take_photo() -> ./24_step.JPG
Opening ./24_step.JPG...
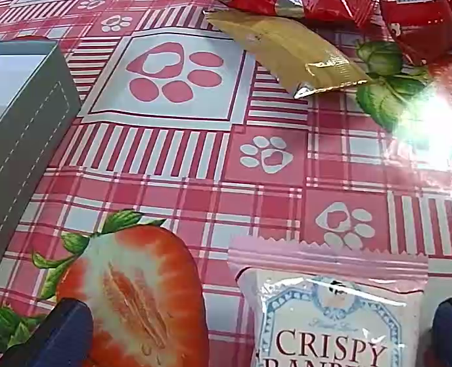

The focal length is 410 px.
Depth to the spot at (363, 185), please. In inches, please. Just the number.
5.4
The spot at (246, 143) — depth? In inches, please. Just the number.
6.0
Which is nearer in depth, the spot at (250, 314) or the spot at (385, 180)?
spot at (250, 314)
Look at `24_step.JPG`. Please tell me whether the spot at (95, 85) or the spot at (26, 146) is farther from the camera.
spot at (95, 85)
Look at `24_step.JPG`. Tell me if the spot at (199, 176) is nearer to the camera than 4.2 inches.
No
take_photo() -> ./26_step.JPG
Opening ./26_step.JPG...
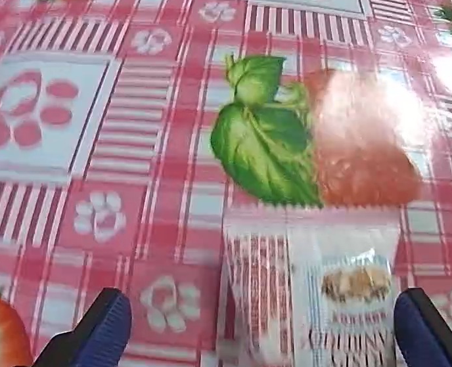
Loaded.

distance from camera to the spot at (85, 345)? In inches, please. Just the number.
3.3
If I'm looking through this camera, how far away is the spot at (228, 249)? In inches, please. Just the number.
4.7
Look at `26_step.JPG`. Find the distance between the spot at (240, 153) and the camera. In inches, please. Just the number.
6.0
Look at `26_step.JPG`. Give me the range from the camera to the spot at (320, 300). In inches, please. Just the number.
4.2
